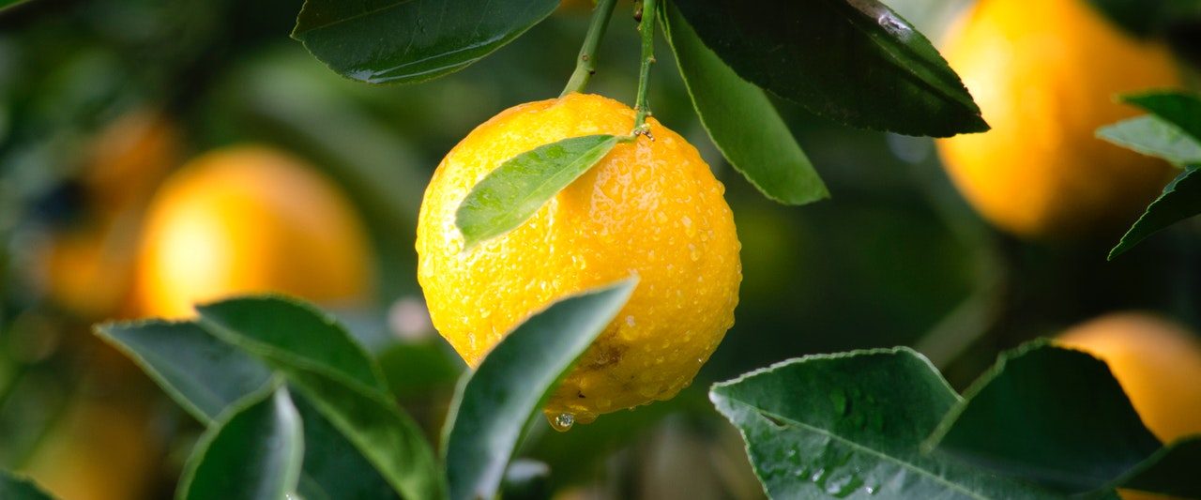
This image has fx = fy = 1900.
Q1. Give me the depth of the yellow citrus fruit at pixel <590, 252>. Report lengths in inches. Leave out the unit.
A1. 14.7

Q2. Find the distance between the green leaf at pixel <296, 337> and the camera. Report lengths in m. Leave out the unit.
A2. 0.409

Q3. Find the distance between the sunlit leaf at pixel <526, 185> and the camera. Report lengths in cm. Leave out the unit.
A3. 36.6

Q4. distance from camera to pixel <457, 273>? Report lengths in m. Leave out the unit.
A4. 0.383

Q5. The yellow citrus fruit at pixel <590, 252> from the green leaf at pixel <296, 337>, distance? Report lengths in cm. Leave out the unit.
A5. 7.5

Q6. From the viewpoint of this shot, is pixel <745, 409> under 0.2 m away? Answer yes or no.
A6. No

